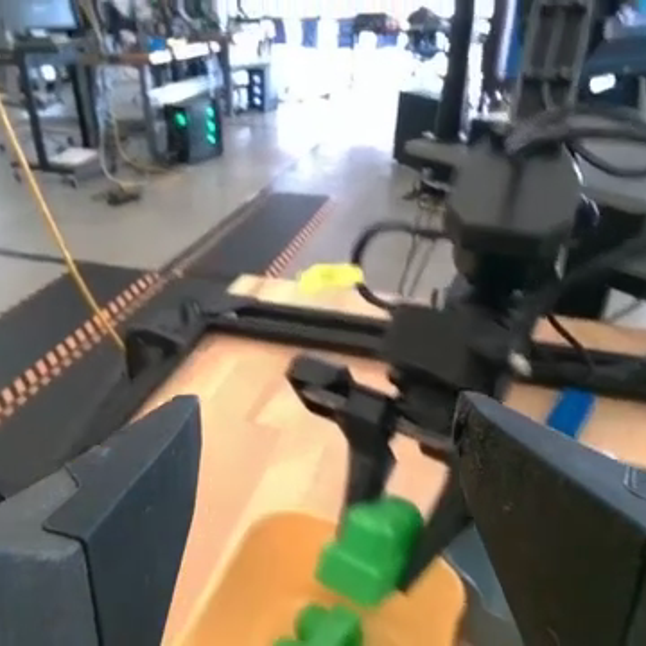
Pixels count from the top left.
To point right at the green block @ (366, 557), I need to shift 1 in to the right and 6 in down.
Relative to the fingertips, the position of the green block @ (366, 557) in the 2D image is lower.
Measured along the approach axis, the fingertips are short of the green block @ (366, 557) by 5 in.
